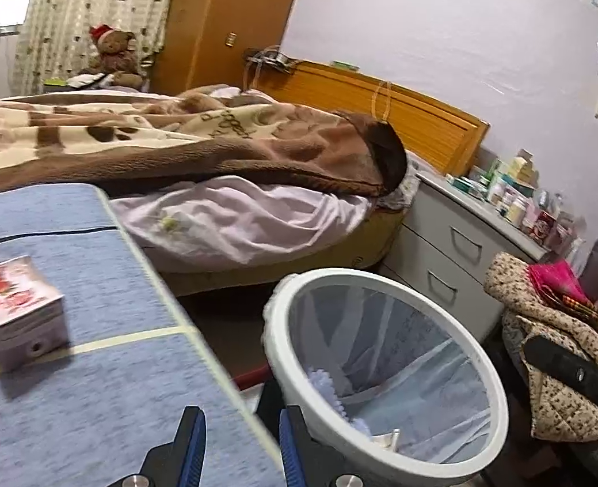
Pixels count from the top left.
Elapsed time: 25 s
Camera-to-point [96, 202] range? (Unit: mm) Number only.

358

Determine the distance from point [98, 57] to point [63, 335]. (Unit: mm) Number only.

2597

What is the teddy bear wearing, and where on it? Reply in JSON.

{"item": "red hat", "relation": "on", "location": "teddy bear's head"}

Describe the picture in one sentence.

A tilted view of a bedroom shows a bed with a brown patterned blanket, a lined white-rimmed bin, a blue-covered surface and a grey drawer unit with bottles on top.

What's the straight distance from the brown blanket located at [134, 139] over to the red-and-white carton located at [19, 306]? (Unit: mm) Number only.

769

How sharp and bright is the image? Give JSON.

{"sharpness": "slightly soft", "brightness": "moderately bright"}

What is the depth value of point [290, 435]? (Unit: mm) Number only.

93

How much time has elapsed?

25 seconds

